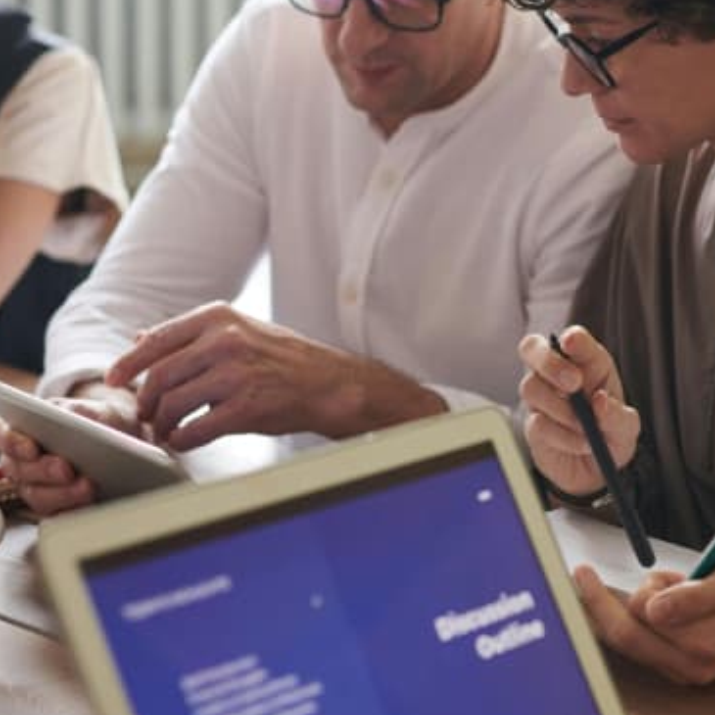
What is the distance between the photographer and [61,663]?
1340mm

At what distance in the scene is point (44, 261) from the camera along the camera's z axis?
252 centimetres

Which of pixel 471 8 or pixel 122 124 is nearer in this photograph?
pixel 471 8

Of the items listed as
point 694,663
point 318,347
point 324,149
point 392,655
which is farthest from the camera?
point 324,149

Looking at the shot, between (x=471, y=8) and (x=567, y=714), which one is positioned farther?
(x=471, y=8)

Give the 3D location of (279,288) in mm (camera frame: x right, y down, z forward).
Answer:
(-90, -79, 2228)

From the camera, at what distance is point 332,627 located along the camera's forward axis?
95cm

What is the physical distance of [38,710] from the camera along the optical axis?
1272 millimetres

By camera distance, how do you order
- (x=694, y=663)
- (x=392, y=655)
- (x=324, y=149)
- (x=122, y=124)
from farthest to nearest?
(x=122, y=124), (x=324, y=149), (x=694, y=663), (x=392, y=655)

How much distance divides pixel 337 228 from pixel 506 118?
236 millimetres

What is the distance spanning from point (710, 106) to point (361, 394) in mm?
433

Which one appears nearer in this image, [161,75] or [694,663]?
[694,663]

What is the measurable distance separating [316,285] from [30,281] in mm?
476

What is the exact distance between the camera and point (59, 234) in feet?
8.38

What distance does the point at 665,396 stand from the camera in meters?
1.73

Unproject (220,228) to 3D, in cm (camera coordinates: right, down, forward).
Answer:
(-16, -15, 223)

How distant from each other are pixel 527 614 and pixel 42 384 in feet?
3.43

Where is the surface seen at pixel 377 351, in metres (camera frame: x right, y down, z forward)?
(0.02, -0.01, 2.13)

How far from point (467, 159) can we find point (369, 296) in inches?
7.3

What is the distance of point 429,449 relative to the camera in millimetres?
1019

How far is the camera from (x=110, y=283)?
2.19m

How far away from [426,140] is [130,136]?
4.06 m

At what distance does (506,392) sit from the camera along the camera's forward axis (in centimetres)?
204
